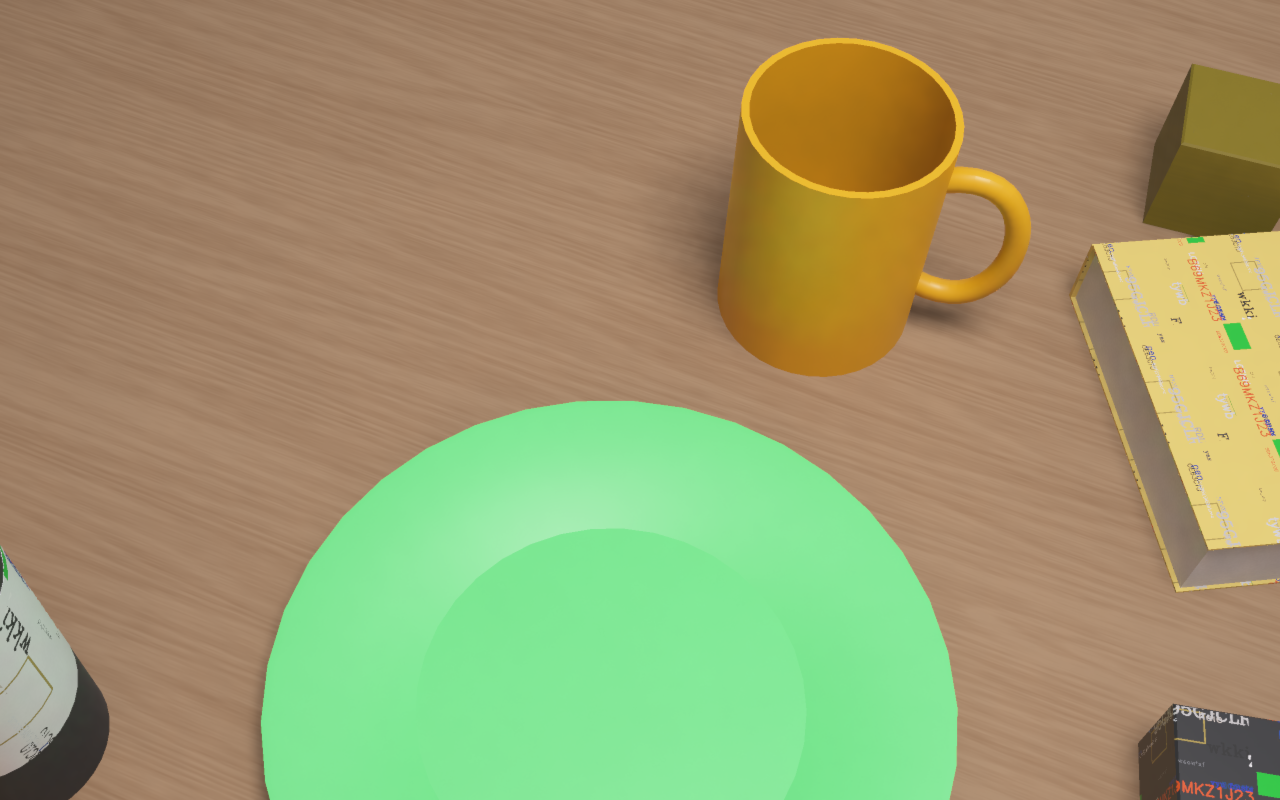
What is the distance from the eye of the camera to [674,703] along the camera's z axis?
0.521m

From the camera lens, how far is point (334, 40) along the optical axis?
71.2cm

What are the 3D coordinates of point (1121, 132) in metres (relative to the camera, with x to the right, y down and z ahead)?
(0.231, -0.128, 0.696)

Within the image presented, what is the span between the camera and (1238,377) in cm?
57.3

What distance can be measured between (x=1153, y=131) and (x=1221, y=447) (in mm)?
207

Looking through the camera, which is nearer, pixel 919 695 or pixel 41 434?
pixel 919 695

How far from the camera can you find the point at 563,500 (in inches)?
22.13

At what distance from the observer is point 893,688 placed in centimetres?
51.9

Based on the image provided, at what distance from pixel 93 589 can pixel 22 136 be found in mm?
244

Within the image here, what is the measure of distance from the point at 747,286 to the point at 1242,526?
8.17 inches

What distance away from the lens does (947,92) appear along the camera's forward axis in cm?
54.9

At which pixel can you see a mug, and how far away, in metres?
(841, 248), 0.540 metres

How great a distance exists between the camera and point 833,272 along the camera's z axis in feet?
1.812

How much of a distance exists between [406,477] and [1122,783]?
285mm

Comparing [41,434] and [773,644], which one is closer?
[773,644]

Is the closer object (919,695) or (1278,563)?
(919,695)

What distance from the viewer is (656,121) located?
68.9 cm

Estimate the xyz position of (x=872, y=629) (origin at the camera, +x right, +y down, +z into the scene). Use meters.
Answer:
(0.085, 0.084, 0.532)
